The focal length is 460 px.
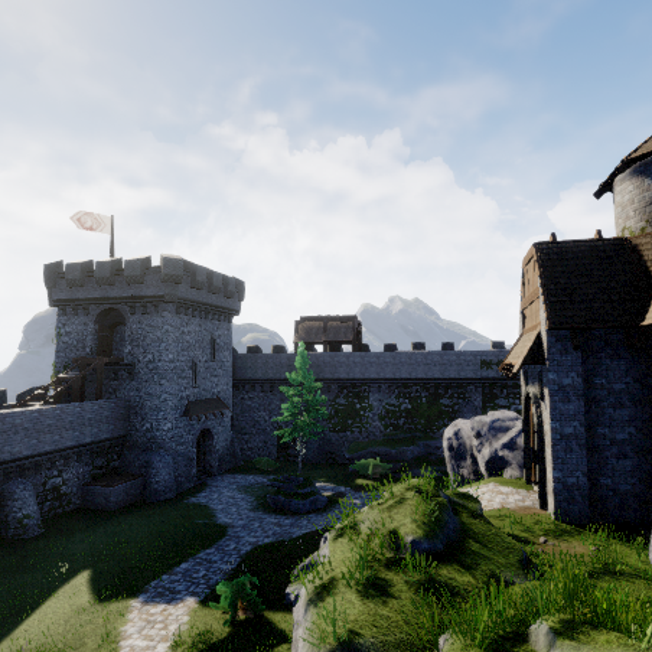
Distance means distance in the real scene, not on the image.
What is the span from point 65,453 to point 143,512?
5.97 meters

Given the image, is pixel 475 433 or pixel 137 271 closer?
pixel 475 433

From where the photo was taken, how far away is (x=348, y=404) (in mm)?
44905

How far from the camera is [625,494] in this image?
13.2 metres

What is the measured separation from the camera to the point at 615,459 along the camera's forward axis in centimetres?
1331

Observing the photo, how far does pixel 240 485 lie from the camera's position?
1401 inches

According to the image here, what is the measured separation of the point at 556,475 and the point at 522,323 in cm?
736

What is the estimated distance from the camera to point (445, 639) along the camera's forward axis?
715 cm

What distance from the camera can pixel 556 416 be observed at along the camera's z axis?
13.7 meters

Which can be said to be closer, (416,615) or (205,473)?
(416,615)

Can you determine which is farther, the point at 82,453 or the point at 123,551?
the point at 82,453

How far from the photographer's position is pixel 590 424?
13.6 meters

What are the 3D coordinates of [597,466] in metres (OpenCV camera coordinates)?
(8.31, 4.31, 13.43)

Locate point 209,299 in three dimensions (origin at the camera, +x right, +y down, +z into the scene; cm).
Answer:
(-947, -215, 3928)

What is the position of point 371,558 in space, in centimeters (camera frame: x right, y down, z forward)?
(104, 515, 1014)

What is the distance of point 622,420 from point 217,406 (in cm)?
3252

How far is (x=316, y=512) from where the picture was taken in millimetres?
27012

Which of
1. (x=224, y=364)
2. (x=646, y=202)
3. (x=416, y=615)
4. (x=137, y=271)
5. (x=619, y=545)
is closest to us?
(x=416, y=615)

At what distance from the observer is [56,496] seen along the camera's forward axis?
29636mm

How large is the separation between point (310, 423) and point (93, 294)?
64.0 feet

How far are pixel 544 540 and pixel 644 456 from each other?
4.23 meters

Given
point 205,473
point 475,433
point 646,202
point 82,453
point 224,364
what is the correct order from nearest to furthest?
point 646,202, point 475,433, point 82,453, point 205,473, point 224,364

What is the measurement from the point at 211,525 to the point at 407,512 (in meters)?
18.7
